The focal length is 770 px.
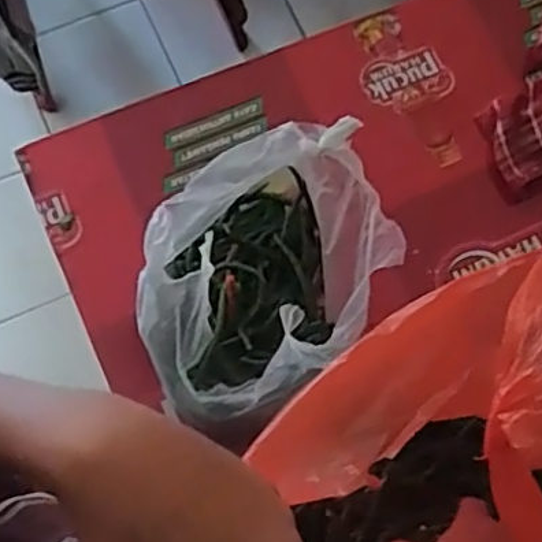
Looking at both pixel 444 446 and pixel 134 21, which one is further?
pixel 134 21

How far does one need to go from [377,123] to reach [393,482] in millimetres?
424

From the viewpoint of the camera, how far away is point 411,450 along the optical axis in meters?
0.604

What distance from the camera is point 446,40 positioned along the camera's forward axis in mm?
887

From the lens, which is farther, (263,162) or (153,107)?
(153,107)

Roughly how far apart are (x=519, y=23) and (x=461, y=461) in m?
0.536

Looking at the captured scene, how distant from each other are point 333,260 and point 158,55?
4.454ft

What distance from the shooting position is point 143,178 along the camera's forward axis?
2.921ft

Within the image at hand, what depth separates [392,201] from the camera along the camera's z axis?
0.833m

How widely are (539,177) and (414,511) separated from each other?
404mm

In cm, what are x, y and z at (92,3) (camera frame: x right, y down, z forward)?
(-38.8, -58.3, 182.7)

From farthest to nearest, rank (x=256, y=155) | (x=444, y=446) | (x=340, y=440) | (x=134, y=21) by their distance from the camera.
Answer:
(x=134, y=21), (x=256, y=155), (x=444, y=446), (x=340, y=440)

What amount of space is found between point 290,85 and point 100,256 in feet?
0.935

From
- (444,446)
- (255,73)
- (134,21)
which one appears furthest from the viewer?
(134,21)

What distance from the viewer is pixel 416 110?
85.9cm

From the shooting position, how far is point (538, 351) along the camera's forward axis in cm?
33.9

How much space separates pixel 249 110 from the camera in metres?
0.865

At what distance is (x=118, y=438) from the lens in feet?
0.983

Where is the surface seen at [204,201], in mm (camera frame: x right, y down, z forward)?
(-56, -58, 688)

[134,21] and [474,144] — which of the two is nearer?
[474,144]

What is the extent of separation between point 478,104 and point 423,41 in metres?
0.104

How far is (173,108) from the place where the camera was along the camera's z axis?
0.883 m

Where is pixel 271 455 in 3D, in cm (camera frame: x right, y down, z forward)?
(0.0, 9.9, 40.4)
